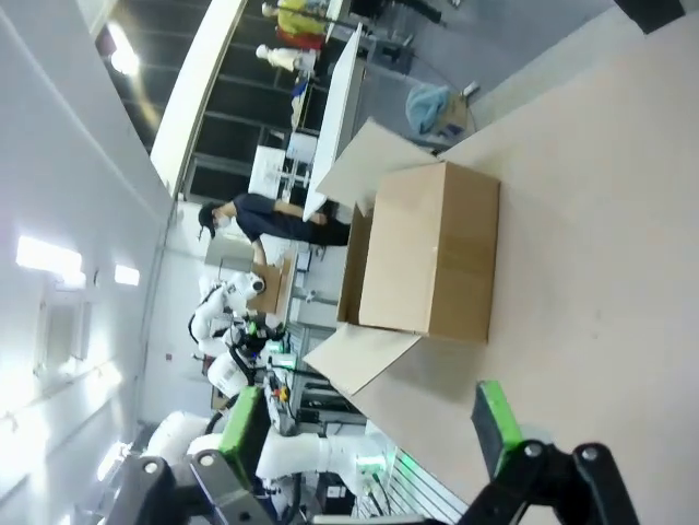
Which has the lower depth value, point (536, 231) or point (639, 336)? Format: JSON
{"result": "point (639, 336)"}
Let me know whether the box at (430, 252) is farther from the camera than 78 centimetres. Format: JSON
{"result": false}
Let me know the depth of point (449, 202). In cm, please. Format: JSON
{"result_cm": 56.1}
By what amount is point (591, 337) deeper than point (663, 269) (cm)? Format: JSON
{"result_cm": 8.8}
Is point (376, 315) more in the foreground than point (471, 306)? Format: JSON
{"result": false}
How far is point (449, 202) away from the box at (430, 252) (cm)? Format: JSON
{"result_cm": 7.8}
